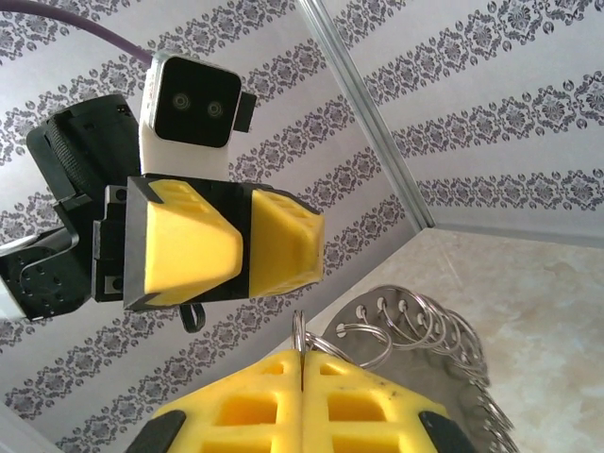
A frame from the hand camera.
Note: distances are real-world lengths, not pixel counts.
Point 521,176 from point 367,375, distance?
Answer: 67.0 cm
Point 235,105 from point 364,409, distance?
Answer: 17.5 cm
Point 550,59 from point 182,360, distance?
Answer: 81.3 cm
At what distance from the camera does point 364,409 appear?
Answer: 7.2 cm
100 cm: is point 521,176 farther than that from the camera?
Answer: no
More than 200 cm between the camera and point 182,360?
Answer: no
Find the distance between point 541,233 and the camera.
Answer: 65.2 cm
